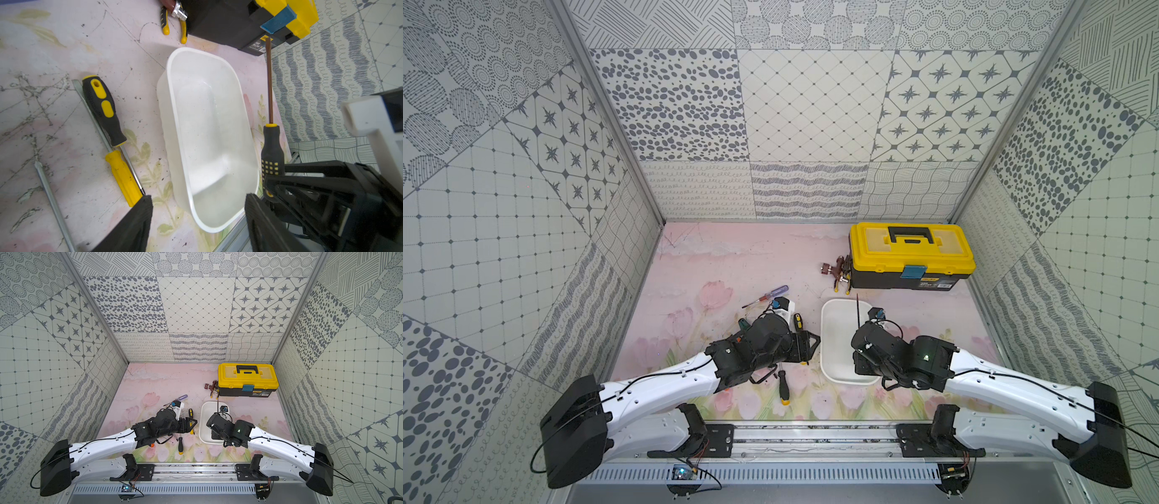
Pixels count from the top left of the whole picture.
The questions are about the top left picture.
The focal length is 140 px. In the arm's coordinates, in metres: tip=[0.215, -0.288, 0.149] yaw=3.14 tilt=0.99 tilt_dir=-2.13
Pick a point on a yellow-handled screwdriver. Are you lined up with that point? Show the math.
Yellow-handled screwdriver: pixel (123, 176)
Spot straight below the gripper: (138, 188)
Offset right in the image ≈ -0.024 m
Offset up in the image ≈ 0.015 m
Image right, in the arm's axes = (cos(yaw), sin(yaw)) = (cos(3.14), sin(3.14)) = (-1.000, 0.002)
Image up, in the arm's axes = (-sin(yaw), cos(yaw)) = (-0.002, -1.000)
Move = offset right × image right + offset up × image up = -0.024 × (-1.000, 0.002) + 0.015 × (-0.002, -1.000) = (0.024, -0.015) m
Target = tip + move = (0.215, -0.288) + (0.024, -0.015) = (0.239, -0.303) m
Length of the move = √(0.024² + (-0.015)²) = 0.028 m
Lined up (within 0.02 m)? 0.028 ≥ 0.02, so no
